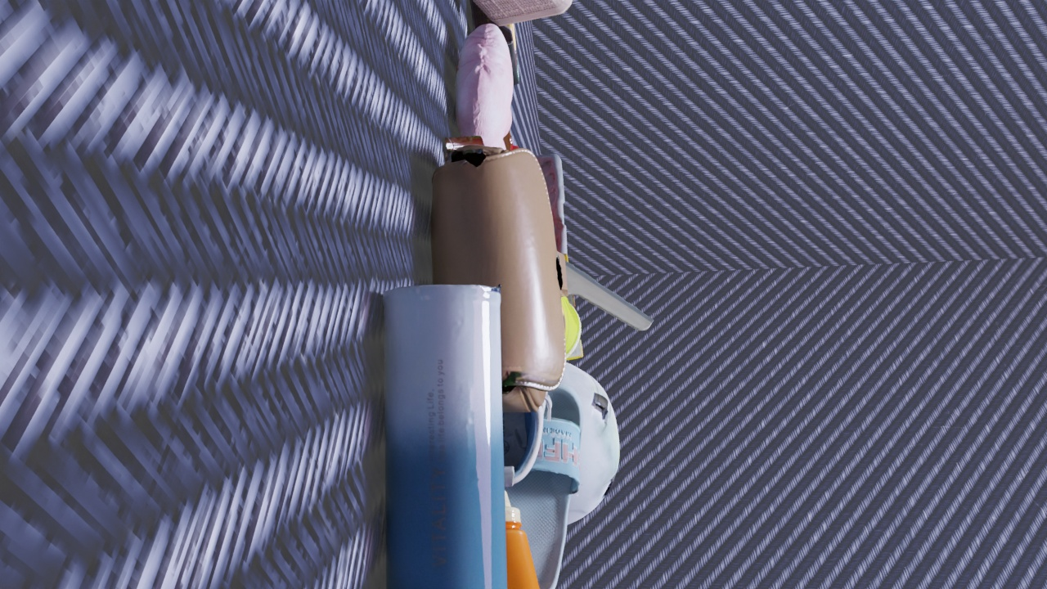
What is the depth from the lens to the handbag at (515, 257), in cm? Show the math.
Edge pixels: (477, 156), (512, 411)
Real size across the line of sight ≈ 19.3 cm
Size in pixels = sqrt((512 - 477)^2 + (411 - 156)^2) = 257 px
Focal length ≈ 750 px
Distance from the camera = focal length * real size / size in pixels = 750 * 19.3 / 257 = 56.3 cm
